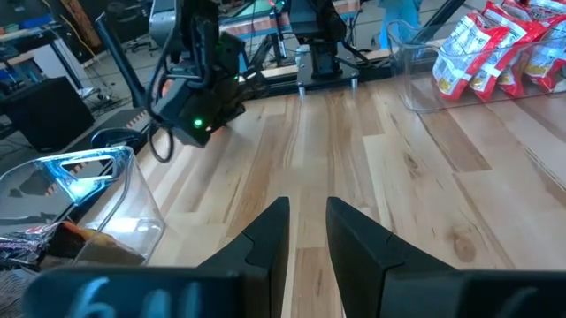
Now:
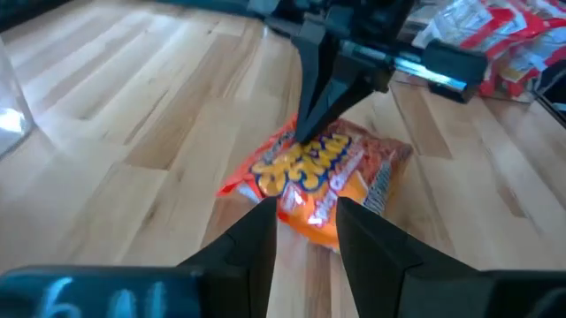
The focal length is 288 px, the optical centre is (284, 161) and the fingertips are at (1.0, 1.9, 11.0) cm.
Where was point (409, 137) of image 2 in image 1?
[445, 159]
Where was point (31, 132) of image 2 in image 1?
[164, 229]
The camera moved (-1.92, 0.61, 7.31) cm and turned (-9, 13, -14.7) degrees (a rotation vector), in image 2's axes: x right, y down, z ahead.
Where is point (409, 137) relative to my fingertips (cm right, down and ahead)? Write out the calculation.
Match in image 1: (445, 159)
Lens distortion: small
Corrected for the turn = (445, 159) rotated by (9, -13, 14.7) degrees = (370, 146)
Parallax in x = 370 - 409 = -39 px
Pixels from centre = 370 - 284 = 86 px
Depth = (focal length · move right - pixels from centre · move ahead) / parallax = (288 · (-1.92) - 86 · 7.31) / (-39) = (-552.96 - 628.66) / (-39) = -1181.62 / (-39) = 30.3 cm
Right of the camera = (x - centre x) · depth / focal length = (409 - 284) · 30.3 / 288 = 13.2 cm
Down from the camera = (y - centre y) · depth / focal length = (137 - 161) · 30.3 / 288 = -2.5 cm
Offset = (right, down, depth) - fingertips = (13.2, -2.5, 30.3) - (1.0, 1.9, 11.0) = (12.2, -4.4, 19.3) cm
Would closing now pinch that exact spot? no
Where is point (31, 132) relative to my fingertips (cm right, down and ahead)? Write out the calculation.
Match in image 1: (164, 229)
Lens distortion: small
Corrected for the turn = (164, 229) rotated by (9, -13, 14.7) degrees = (72, 144)
Parallax in x = 72 - 31 = 41 px
Pixels from centre = 72 - 284 = -212 px
Depth = (focal length · move right - pixels from centre · move ahead) / parallax = (288 · (-1.92) - (-212) · 7.31) / 41 = (-552.96 - (-1549.72)) / 41 = 996.76 / 41 = 24.3 cm
Right of the camera ≈ -21.8 cm
Down from the camera ≈ -2.5 cm
Offset = (right, down, depth) - fingertips = (-21.8, -2.5, 24.3) - (1.0, 1.9, 11.0) = (-22.8, -4.4, 13.3) cm
Would closing now pinch that exact spot? no
